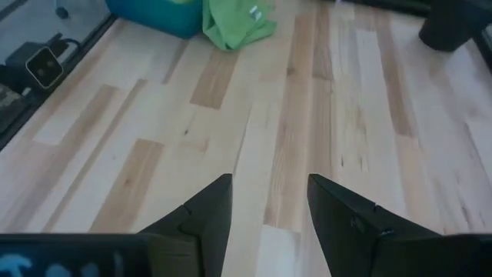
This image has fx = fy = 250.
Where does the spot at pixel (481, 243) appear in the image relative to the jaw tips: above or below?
below
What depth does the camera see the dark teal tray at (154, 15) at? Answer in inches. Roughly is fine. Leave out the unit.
17
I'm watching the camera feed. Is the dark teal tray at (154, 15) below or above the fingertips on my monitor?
above
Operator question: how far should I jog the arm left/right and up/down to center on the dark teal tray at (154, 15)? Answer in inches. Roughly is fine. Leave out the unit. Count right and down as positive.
[-7, -4]
